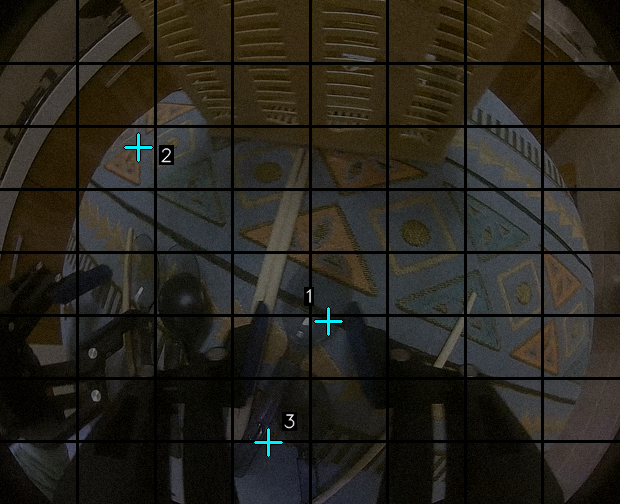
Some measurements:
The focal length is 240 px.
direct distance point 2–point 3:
27.4 cm
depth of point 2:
17.5 cm
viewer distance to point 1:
13.0 cm
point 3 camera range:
11.6 cm
